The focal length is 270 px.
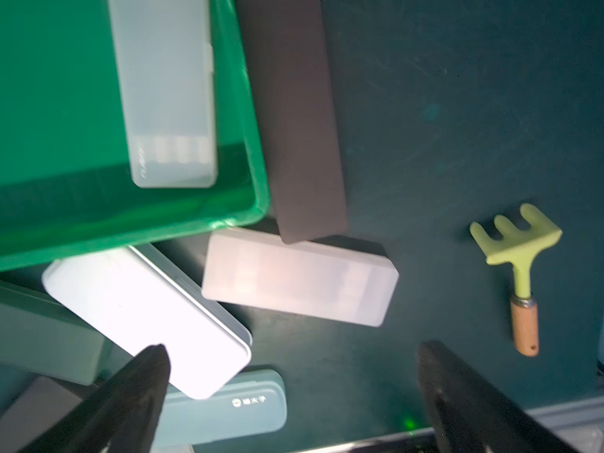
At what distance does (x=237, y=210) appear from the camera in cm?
20.2

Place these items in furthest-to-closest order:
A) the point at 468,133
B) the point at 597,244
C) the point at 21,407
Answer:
the point at 597,244 > the point at 21,407 > the point at 468,133

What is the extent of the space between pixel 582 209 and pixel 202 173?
1.352 feet

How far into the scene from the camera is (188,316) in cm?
26.4

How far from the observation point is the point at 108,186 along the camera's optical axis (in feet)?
0.770

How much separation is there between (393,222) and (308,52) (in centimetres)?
17.7

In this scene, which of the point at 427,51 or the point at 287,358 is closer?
the point at 427,51

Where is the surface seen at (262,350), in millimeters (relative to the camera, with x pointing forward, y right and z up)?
(325, -48, -139)

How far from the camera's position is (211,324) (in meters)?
0.271

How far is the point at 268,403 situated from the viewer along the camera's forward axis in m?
0.326

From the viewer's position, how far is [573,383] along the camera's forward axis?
1.335 feet

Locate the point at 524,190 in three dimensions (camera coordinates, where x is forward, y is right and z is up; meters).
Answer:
(0.298, 0.239, 0.037)

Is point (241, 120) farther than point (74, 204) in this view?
No

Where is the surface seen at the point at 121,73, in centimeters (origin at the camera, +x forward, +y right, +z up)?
(18.7, -13.5, 10.7)

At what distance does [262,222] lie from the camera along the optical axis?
27.4 centimetres

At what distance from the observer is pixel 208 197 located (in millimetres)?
231

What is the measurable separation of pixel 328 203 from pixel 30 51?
0.271 m

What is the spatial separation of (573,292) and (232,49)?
1.527ft

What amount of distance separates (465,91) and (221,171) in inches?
9.50

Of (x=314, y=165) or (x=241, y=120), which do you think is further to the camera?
(x=314, y=165)

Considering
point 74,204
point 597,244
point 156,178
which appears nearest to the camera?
point 156,178

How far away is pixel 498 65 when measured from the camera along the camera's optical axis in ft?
0.827

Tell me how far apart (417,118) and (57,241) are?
1.067 feet
